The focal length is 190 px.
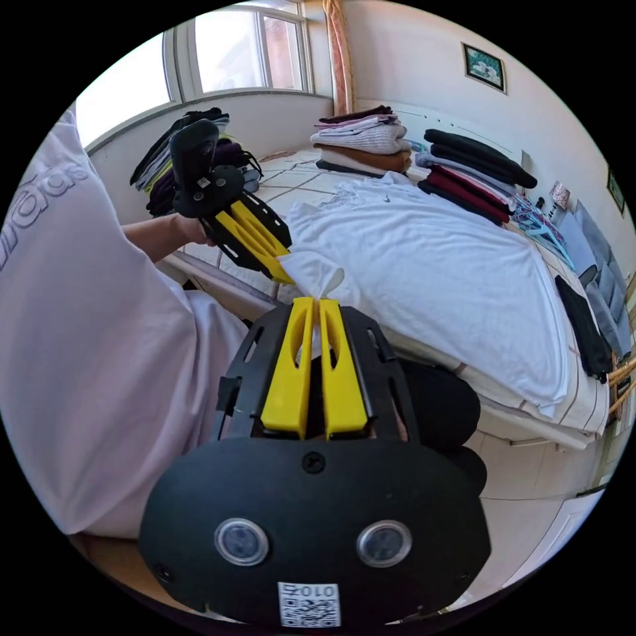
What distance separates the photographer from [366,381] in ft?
0.24

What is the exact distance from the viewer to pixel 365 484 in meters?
0.04

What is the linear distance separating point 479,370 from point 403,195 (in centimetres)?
52.6

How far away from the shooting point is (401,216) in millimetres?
378

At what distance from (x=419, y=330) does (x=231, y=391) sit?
0.28m

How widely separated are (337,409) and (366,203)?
1.639ft

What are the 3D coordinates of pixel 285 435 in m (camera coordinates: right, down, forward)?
(-0.013, 0.041, 0.061)

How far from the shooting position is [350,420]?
61 millimetres

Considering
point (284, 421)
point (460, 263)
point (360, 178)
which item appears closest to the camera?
point (284, 421)

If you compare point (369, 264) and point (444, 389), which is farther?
point (369, 264)

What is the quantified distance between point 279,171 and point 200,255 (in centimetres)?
56.1

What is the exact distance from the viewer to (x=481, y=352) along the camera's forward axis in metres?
0.24

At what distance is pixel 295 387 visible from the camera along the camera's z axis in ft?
0.23

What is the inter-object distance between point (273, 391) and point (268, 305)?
36.0 cm

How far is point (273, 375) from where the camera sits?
0.07 metres

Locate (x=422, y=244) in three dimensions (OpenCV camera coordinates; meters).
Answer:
(0.206, -0.160, 0.321)

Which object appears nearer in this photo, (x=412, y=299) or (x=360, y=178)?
(x=412, y=299)

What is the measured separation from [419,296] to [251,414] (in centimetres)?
29.2

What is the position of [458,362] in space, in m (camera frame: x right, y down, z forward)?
(0.234, 0.063, 0.258)

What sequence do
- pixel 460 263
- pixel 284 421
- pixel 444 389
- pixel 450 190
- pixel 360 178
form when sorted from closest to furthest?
pixel 284 421 → pixel 444 389 → pixel 460 263 → pixel 450 190 → pixel 360 178

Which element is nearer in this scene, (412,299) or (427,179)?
(412,299)

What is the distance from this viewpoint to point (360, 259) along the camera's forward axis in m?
0.31

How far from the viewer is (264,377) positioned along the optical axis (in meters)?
0.07
